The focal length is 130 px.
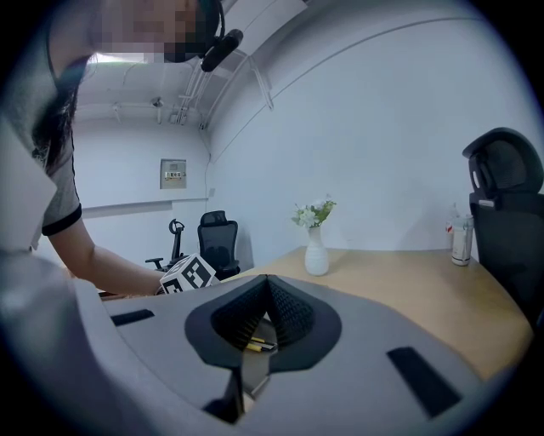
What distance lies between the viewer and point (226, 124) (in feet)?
5.671

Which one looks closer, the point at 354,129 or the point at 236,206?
the point at 354,129

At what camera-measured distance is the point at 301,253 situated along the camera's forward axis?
80.4 centimetres

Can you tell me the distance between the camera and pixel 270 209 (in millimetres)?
1213

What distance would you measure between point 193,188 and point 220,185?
0.622 meters

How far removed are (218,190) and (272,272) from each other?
75.45 inches

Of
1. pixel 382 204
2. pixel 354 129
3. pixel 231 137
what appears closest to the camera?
pixel 382 204

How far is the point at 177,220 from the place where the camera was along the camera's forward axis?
1978mm

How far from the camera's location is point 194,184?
217.2cm

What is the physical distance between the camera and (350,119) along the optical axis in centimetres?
59.8

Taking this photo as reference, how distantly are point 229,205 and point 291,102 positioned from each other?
58.14 inches

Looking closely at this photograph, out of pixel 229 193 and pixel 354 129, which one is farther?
pixel 229 193

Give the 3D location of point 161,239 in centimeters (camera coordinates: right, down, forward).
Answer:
(-186.1, 43.7, 180.1)

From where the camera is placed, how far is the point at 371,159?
0.563 m

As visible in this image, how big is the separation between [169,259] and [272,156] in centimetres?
235.2

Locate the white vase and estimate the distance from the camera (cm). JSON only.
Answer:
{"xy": [315, 252], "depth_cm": 48.1}

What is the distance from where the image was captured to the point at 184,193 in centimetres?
205.8

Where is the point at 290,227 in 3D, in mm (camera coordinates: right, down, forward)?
(171, 113, 1062)
